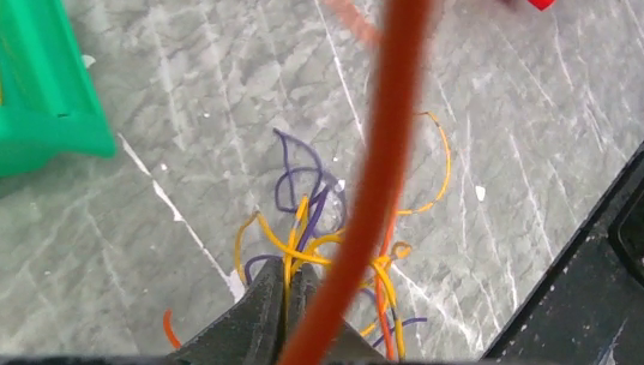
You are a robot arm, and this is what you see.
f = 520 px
Tell me the distance between the spot at (x=132, y=293) and the spot at (x=200, y=357). Use centimetres.
I'd say 16.3 cm.

Depth to the spot at (x=132, y=293), please. Use centimetres.
Its depth is about 22.5 cm.

What's the camera depth reading for the spot at (x=7, y=325), in centimetres?
Roughly 20.0 cm.

Distance of the spot at (x=480, y=161) from the lens, in centimetres?
I'd say 35.0 cm.

